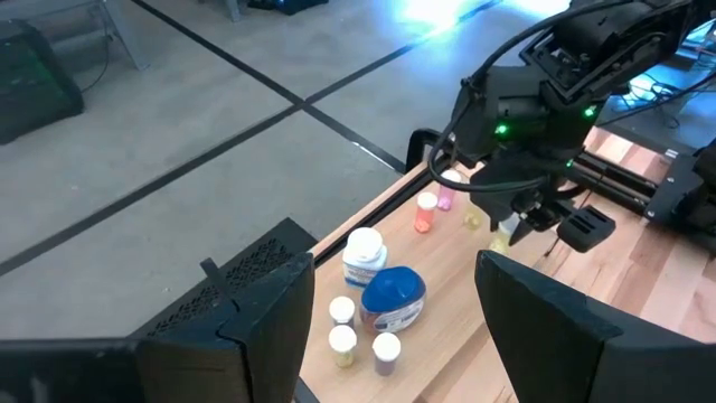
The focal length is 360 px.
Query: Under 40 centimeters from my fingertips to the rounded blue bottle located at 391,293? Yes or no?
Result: yes
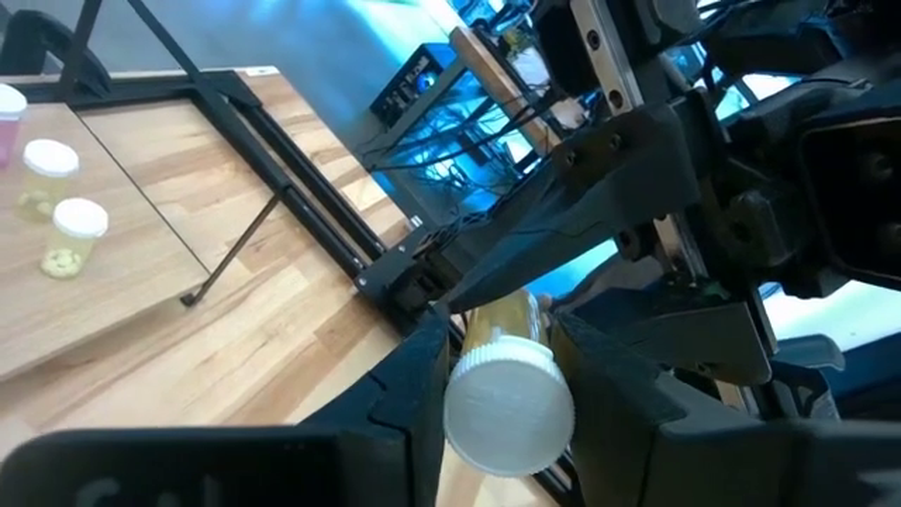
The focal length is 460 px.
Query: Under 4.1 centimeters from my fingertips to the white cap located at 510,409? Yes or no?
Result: yes
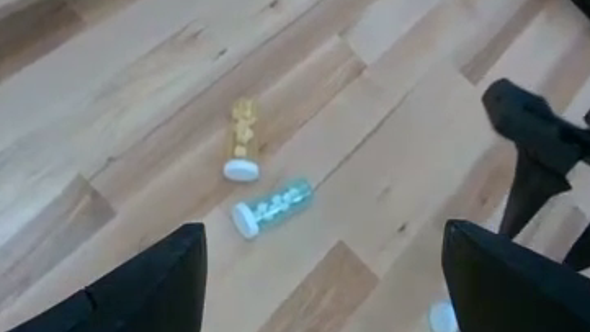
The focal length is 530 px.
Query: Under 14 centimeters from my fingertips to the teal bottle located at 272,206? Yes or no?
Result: no
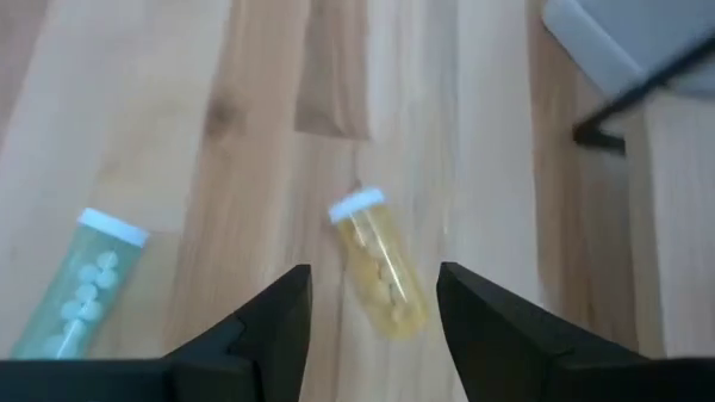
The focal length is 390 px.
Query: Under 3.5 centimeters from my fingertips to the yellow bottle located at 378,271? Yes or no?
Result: no
